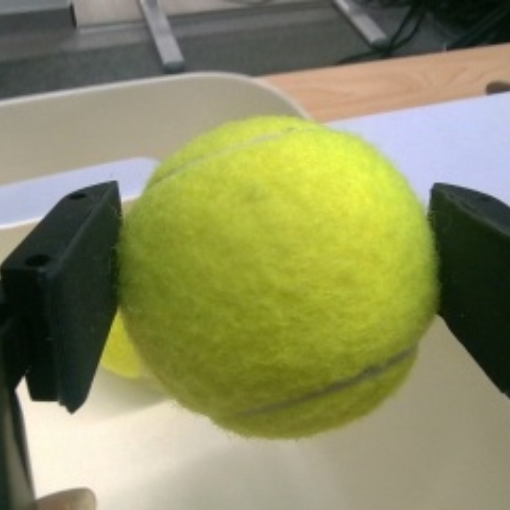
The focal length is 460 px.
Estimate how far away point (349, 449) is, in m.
0.21
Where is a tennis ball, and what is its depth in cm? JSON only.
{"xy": [277, 249], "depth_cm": 8.6}
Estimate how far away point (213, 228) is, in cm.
8.9
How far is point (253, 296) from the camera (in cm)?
8.5
